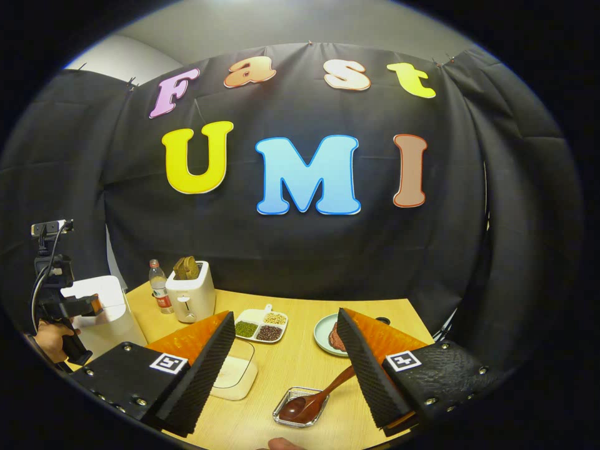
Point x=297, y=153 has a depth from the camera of 644 mm.
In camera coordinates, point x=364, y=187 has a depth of 646 mm.
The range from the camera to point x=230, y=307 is 622 mm.
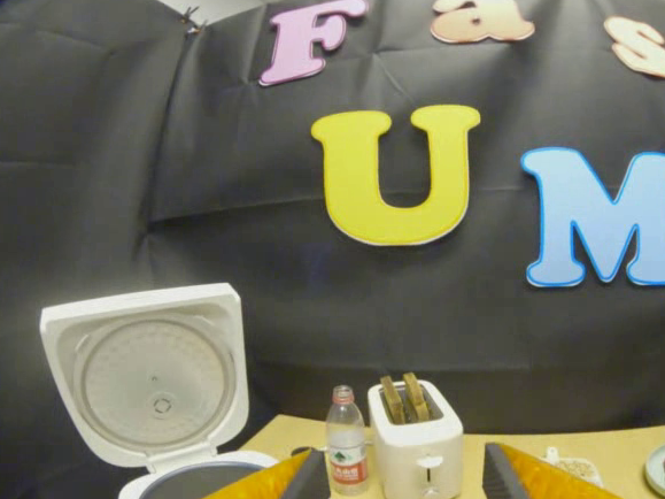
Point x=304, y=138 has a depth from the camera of 803 mm.
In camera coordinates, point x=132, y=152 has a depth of 877 mm.
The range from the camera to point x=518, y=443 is 605 mm.
